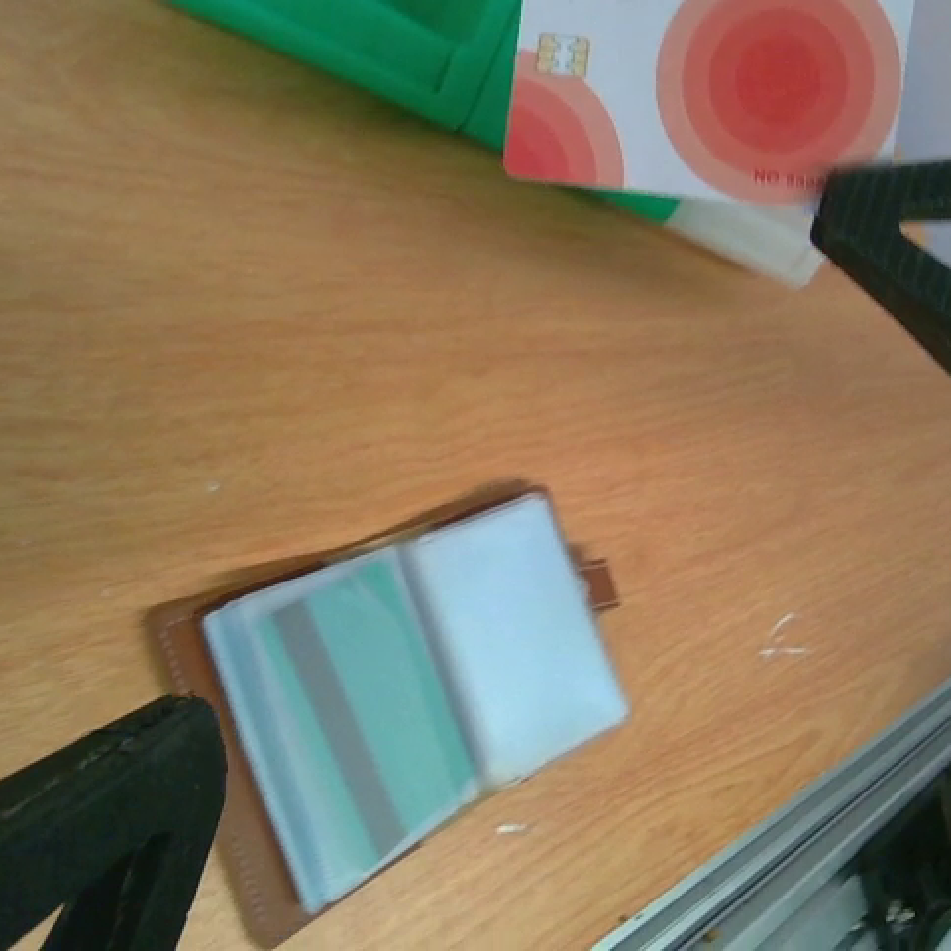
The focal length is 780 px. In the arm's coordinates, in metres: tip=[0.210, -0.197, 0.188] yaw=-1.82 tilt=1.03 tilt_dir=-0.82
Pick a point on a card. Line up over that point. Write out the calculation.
Card: at (714, 100)
Going straight down, the gripper lands at: (167, 740)
Gap right in the image: about 0.038 m
Gap up in the image: about 0.133 m
Image right, in the arm's axes = (cos(yaw), sin(yaw)) = (cos(-1.82), sin(-1.82)) = (-0.247, -0.969)
Image up, in the arm's axes = (-sin(yaw), cos(yaw)) = (0.969, -0.247)
Move = gap right * image right + gap up * image up = 0.038 * (-0.247, -0.969) + 0.133 * (0.969, -0.247) = (0.119, -0.070) m
New position = tip + move = (0.210, -0.197) + (0.119, -0.070) = (0.329, -0.267) m
Distance to move = sqrt(0.119^2 + (-0.070)^2) = 0.138 m
Lined up already (within 0.02 m)? 0.138 >= 0.02, so no
